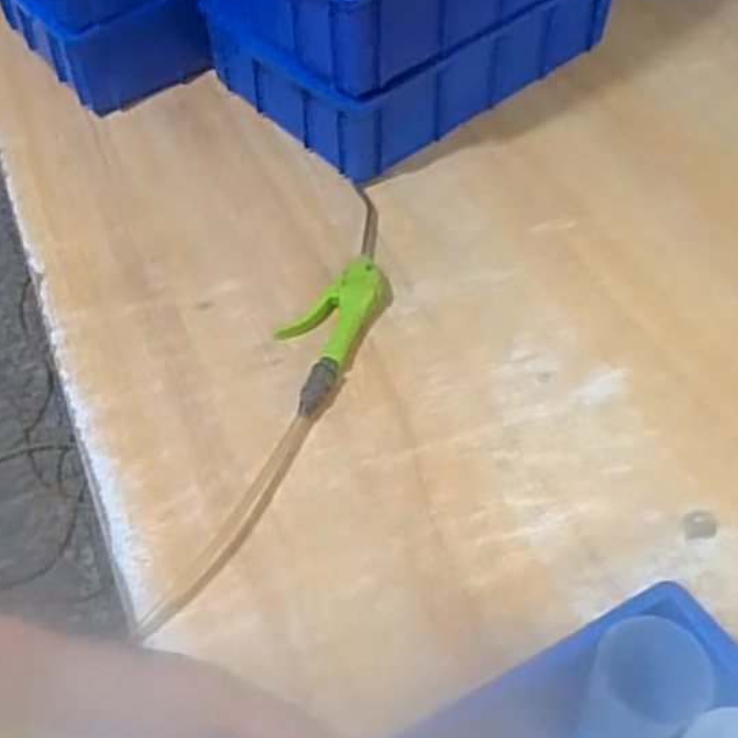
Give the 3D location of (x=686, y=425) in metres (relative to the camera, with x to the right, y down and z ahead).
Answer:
(0.258, 0.046, 0.716)

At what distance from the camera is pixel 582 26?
971mm

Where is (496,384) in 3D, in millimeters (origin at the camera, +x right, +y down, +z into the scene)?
(107, 13, 738)

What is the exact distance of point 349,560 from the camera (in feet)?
2.103

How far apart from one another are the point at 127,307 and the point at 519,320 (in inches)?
13.90

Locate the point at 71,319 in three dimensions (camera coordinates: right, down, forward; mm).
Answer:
(-270, -45, 781)

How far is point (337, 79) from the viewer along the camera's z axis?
31.42 inches

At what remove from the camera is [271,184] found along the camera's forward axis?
34.60 inches

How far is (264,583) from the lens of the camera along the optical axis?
0.634 meters

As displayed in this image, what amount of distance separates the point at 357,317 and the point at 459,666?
306 mm

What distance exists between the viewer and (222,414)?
0.719 meters

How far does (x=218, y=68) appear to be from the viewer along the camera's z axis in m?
0.971

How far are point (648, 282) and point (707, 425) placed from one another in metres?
0.155

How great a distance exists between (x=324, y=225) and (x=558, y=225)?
0.224 m

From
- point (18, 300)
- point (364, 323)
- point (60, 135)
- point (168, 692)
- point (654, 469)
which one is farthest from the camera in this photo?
point (18, 300)

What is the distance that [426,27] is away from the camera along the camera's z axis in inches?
31.28

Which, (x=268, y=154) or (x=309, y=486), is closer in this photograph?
(x=309, y=486)

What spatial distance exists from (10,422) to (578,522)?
1.255 m

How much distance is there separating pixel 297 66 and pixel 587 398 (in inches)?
16.20

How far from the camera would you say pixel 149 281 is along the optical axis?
2.627ft

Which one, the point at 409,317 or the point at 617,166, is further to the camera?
the point at 617,166

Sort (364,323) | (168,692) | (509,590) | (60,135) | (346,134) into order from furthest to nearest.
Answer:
(60,135) → (346,134) → (364,323) → (509,590) → (168,692)

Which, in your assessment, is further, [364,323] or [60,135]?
[60,135]
